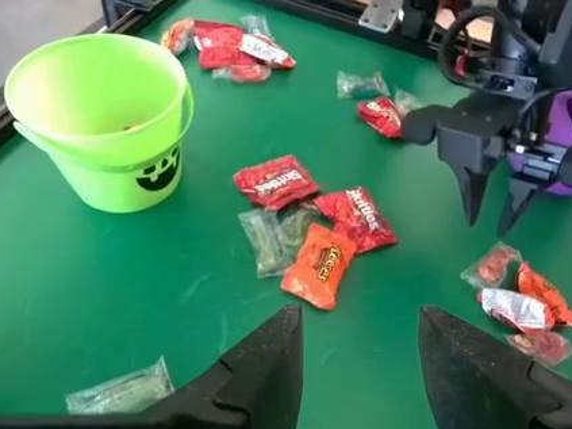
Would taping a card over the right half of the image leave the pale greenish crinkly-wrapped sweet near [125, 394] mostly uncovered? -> Yes
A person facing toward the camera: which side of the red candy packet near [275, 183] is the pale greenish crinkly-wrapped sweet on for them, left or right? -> Right
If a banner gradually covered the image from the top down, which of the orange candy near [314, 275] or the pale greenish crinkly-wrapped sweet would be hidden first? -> The orange candy
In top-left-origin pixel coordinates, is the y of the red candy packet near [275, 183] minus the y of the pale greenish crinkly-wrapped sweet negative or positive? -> Negative
